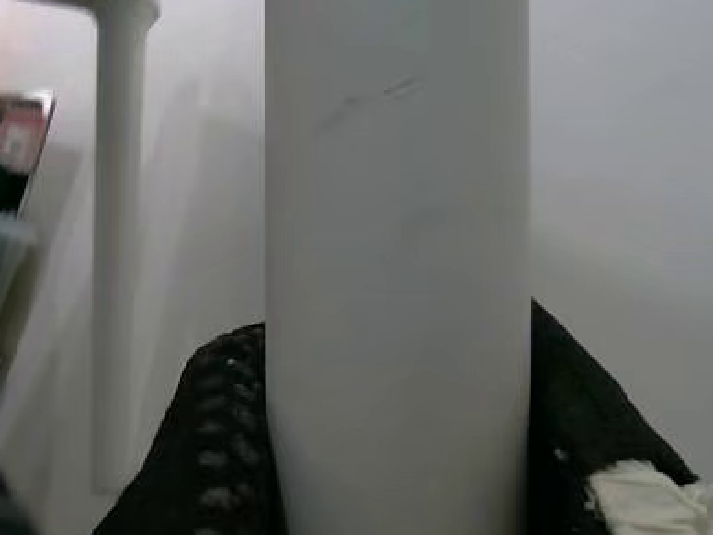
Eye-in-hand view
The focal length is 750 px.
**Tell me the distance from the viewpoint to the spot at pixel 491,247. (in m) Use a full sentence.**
The picture puts the spot at pixel 491,247 at a depth of 0.070 m.

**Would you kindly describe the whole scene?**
A broad, pale grey object with a faint mark near its top fills the middle of the view, with a black gripper finger on either side. Behind it is a plain whitish surface, with a slim white post-like shape to the left. Part of a reddish and dark item shows at the left edge.

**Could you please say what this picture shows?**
It shows a close-up of a smooth, pale grey object between two dark gripper fingers, with a whitish surface behind it.

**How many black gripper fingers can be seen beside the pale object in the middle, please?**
Two

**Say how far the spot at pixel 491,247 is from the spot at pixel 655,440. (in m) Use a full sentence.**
The vector from the spot at pixel 491,247 to the spot at pixel 655,440 has a length of 0.022 m.

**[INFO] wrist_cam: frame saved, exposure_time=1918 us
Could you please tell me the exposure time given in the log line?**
1918 us

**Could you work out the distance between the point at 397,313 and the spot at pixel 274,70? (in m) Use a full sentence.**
The 3D distance between the point at 397,313 and the spot at pixel 274,70 comes to 0.027 m.

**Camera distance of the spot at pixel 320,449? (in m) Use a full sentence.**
The estimated depth of the spot at pixel 320,449 from the camera is 0.069 m.

